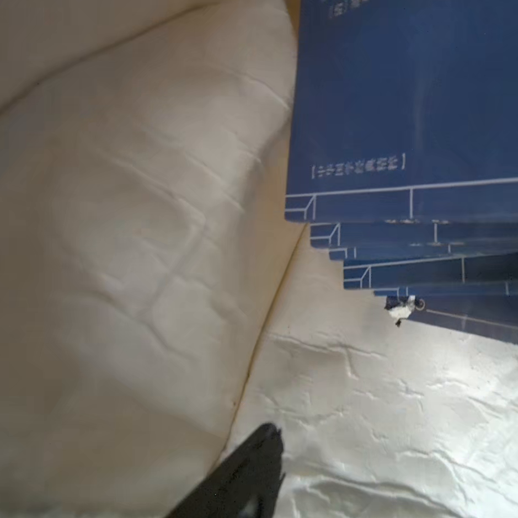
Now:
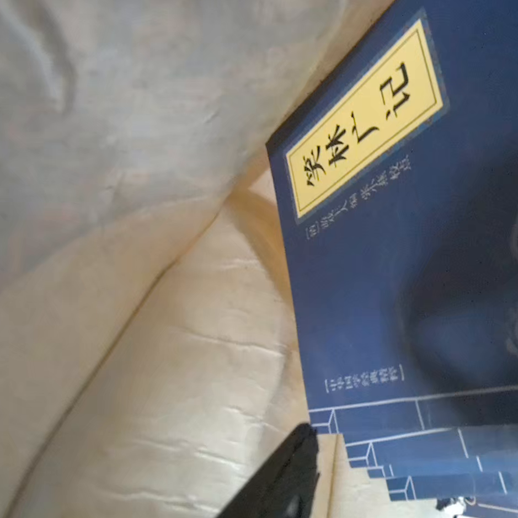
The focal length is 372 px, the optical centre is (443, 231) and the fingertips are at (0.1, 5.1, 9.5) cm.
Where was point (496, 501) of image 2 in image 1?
[447, 304]
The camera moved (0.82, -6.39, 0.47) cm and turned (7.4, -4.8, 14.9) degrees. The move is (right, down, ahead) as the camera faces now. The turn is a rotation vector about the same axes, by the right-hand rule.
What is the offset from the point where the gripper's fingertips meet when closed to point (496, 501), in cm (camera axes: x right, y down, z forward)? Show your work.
Same point in image 1: (447, 304)
Lens distortion: small
Without the rotation = (447, 304) rotated by (-7.4, 4.8, -14.9) degrees = (504, 348)
Shift in y = 348 - 501 = -153 px
Pixels from centre = 348 - 231 = 117 px
Depth = (focal length · move down - pixels from centre · move ahead) / shift = (372 · (-6.39) - 117 · 0.47) / (-153) = (-2377.08 - 54.99) / (-153) = -2432.07 / (-153) = 15.9 cm
Right of the camera ≈ 2.3 cm
Down from the camera ≈ 10.8 cm
From the fingertips = (right, down, depth) - fingertips = (2.3, 10.8, 15.9) - (0.1, 5.1, 9.5) = (2.2, 5.7, 6.4) cm
Between the fingers? no
